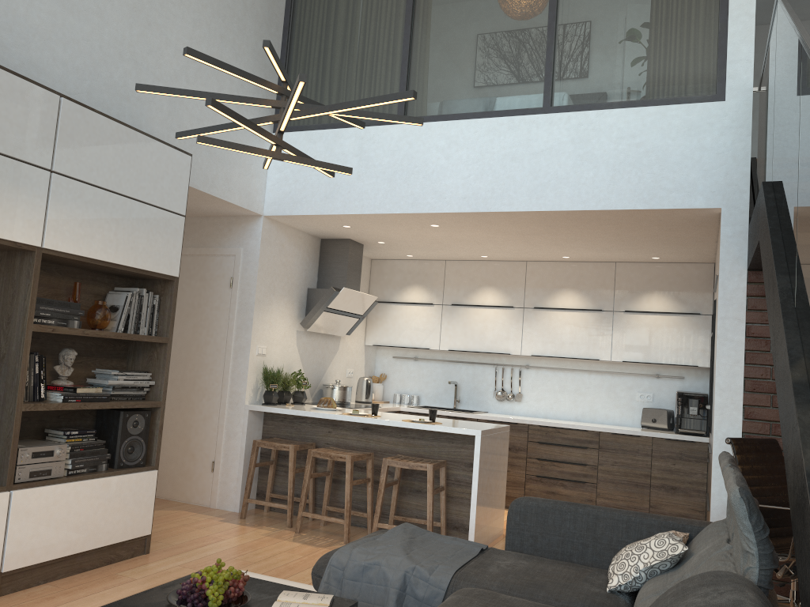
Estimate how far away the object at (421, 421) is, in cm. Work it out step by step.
Opposite edges: (403, 419), (442, 423)
Actual span ≈ 29.2 cm
Span in the image = sqrt((442 - 403)^2 + (423 - 419)^2) = 39 px
Focal length ≈ 700 px
Distance = focal length * actual span / span in the image = 700 * 29.2 / 39 = 524.1 cm
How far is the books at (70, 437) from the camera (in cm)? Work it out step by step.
Opposite edges: (46, 436), (95, 437)
Actual span ≈ 27.2 cm
Span in the image = sqrt((95 - 46)^2 + (437 - 436)^2) = 49 px
Distance = focal length * actual span / span in the image = 700 * 27.2 / 49 = 388.6 cm
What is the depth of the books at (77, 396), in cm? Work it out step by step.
Opposite edges: (46, 396), (109, 398)
Actual span ≈ 34.9 cm
Span in the image = sqrt((109 - 46)^2 + (398 - 396)^2) = 63 px
Distance = focal length * actual span / span in the image = 700 * 34.9 / 63 = 387.8 cm
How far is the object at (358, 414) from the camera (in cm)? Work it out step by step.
Opposite edges: (344, 412), (380, 416)
Actual span ≈ 27.9 cm
Span in the image = sqrt((380 - 344)^2 + (416 - 412)^2) = 36 px
Distance = focal length * actual span / span in the image = 700 * 27.9 / 36 = 542.5 cm
